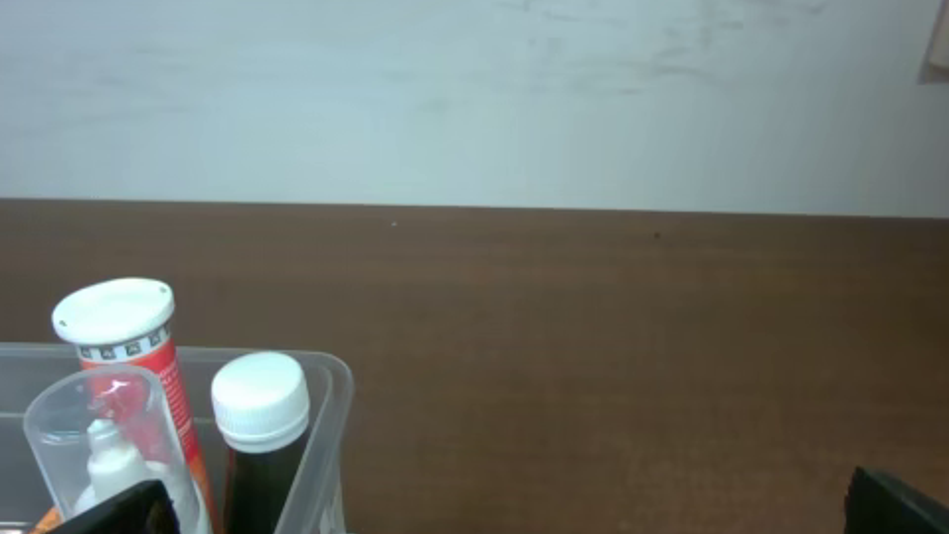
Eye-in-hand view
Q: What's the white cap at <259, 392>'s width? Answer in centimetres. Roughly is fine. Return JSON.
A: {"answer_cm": 3}
